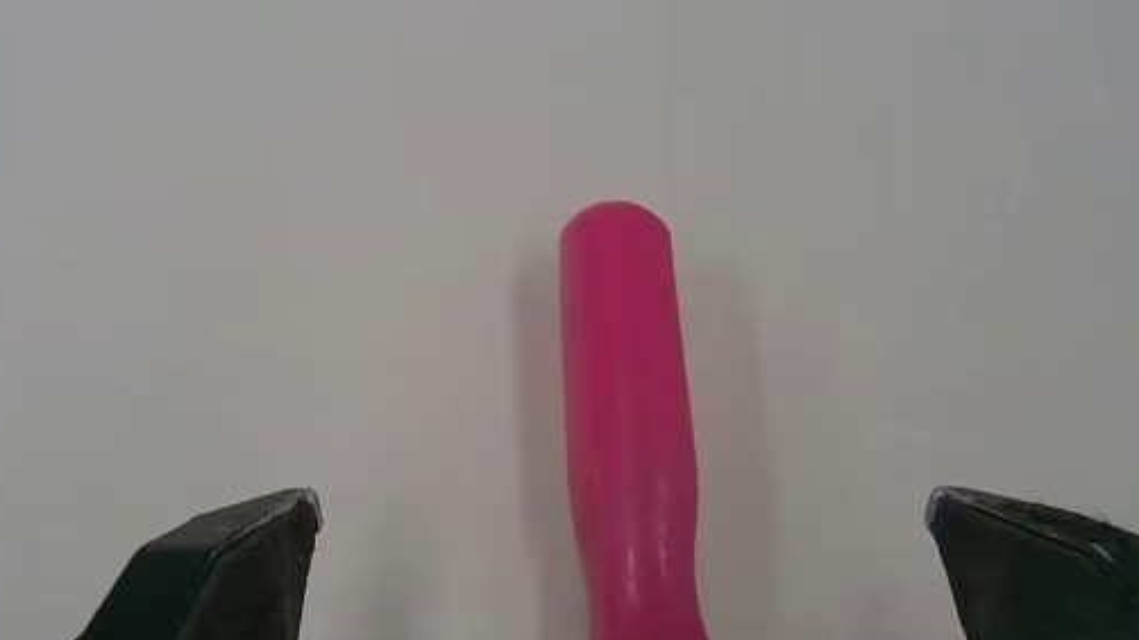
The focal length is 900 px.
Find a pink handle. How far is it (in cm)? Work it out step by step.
Location: (627, 396)
Endpoints: (567, 450), (692, 441)
Apparent size = √((692 - 567)² + (450 - 441)²) = 125 px
Physical size ≈ 2.0 cm
Depth = focal length · physical size / apparent size = 900 · 2.0 / 125 = 14.4 cm
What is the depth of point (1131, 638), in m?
0.07
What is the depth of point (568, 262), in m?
0.16
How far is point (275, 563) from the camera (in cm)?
8.7
